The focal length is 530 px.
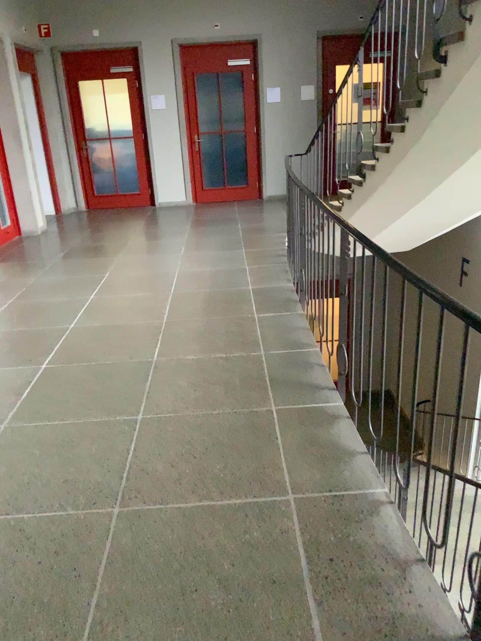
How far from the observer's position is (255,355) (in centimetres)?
335

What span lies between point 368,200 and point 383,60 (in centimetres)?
115

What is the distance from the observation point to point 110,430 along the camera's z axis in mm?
2604

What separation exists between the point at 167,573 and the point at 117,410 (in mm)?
1137

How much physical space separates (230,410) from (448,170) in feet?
7.97

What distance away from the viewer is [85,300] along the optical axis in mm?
4469

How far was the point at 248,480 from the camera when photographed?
2215 millimetres

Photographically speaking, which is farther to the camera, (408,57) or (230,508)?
(408,57)

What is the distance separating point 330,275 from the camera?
9.77 feet

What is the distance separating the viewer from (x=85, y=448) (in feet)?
8.11

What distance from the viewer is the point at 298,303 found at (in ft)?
13.5

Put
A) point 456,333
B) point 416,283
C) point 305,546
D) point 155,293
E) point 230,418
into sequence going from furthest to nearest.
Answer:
1. point 155,293
2. point 230,418
3. point 305,546
4. point 416,283
5. point 456,333

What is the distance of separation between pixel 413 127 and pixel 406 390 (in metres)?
2.30

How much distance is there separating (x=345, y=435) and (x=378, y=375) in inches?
16.7

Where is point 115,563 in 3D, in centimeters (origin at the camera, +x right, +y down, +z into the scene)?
(-43, 86, 183)

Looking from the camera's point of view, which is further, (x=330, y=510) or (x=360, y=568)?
(x=330, y=510)

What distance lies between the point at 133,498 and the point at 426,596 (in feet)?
3.71

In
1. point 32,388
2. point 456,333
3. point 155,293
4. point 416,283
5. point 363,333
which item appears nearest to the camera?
point 456,333

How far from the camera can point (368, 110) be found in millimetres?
4238

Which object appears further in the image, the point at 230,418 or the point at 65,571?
the point at 230,418

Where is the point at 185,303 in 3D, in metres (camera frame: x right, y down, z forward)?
(-0.44, -0.09, 4.31)

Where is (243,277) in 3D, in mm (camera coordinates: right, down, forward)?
(33, -326, 4859)

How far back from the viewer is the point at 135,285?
15.7 ft
